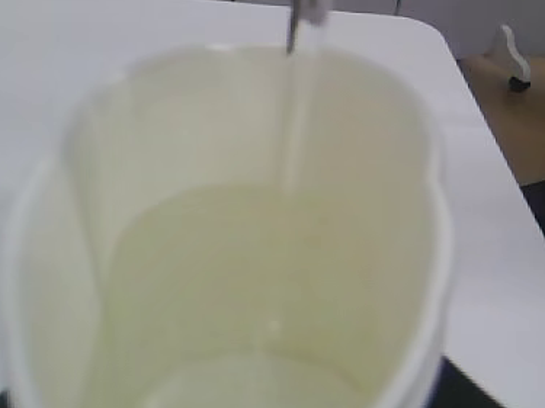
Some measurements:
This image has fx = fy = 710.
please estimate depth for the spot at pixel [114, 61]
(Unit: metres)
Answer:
0.396 metres from the camera.
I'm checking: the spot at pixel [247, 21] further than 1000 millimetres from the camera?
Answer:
No.
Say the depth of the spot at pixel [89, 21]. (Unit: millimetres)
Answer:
I'd say 434 millimetres.
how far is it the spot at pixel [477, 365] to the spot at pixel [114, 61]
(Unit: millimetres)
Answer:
Looks like 253 millimetres.
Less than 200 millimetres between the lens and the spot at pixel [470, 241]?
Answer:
No.
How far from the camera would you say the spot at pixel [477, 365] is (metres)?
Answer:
It's 0.252 metres away.
